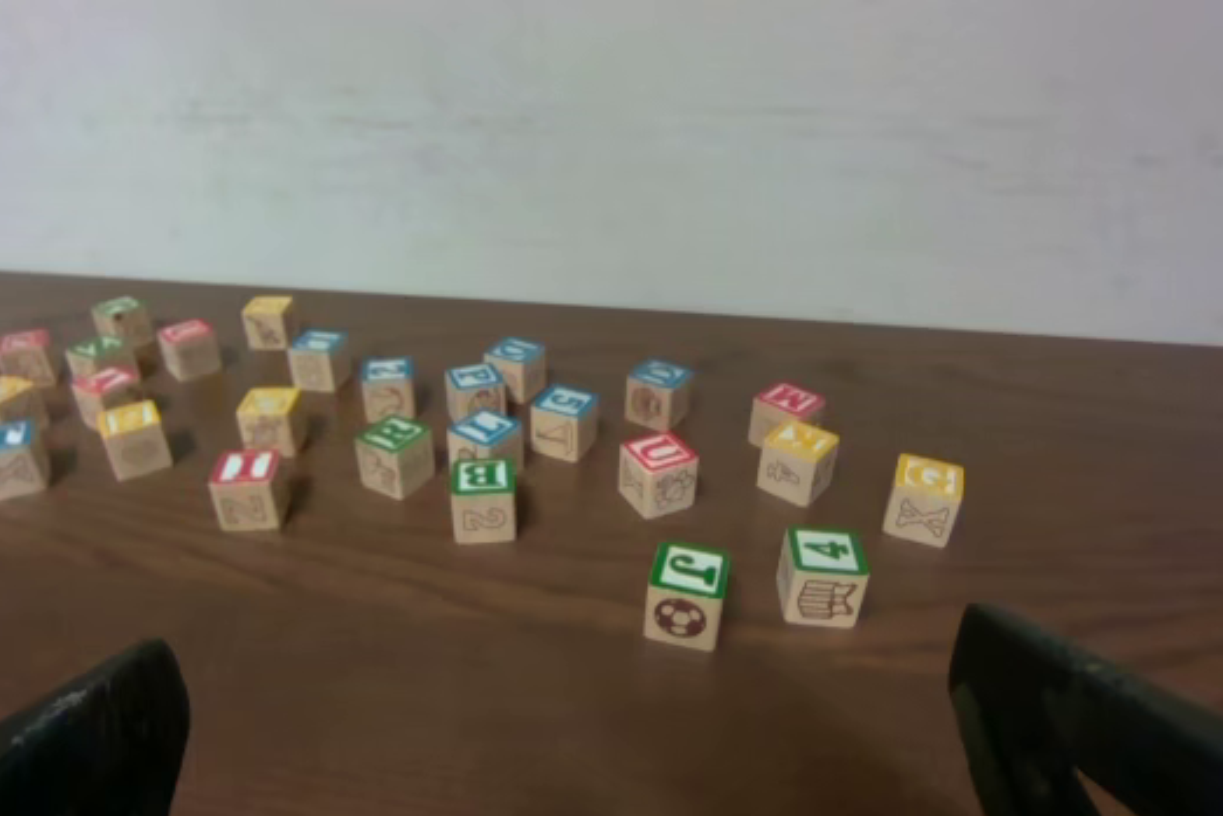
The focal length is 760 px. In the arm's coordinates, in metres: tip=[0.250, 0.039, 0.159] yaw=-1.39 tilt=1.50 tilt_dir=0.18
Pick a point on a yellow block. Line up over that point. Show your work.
Yellow block: pixel (924, 475)
Where the gripper would land: below the image
Offset right in the image ≈ 0.182 m
Offset up in the image ≈ 0.244 m
Image right, in the arm's axes = (cos(yaw), sin(yaw)) = (cos(-1.39), sin(-1.39)) = (0.180, -0.984)
Image up, in the arm's axes = (-sin(yaw), cos(yaw)) = (0.984, 0.180)
Move = offset right × image right + offset up × image up = 0.182 × (0.180, -0.984) + 0.244 × (0.984, 0.180) = (0.273, -0.135) m
New position = tip + move = (0.250, 0.039) + (0.273, -0.135) = (0.523, -0.096) m
Length of the move = √(0.273² + (-0.135)²) = 0.305 m
Lined up already (within 0.02 m)? 0.305 ≥ 0.02, so no
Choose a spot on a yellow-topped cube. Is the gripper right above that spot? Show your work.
Yellow-topped cube: pixel (800, 447)
Where the gripper would land: below the image
Offset right in the image ≈ 0.128 m
Offset up in the image ≈ 0.269 m
Image right, in the arm's axes = (cos(yaw), sin(yaw)) = (cos(-1.39), sin(-1.39)) = (0.180, -0.984)
Image up, in the arm's axes = (-sin(yaw), cos(yaw)) = (0.984, 0.180)
Move = offset right × image right + offset up × image up = 0.128 × (0.180, -0.984) + 0.269 × (0.984, 0.180) = (0.288, -0.078) m
New position = tip + move = (0.250, 0.039) + (0.288, -0.078) = (0.538, -0.039) m
Length of the move = √(0.288² + (-0.078)²) = 0.298 m
Lined up (within 0.02 m)? 0.298 ≥ 0.02, so no
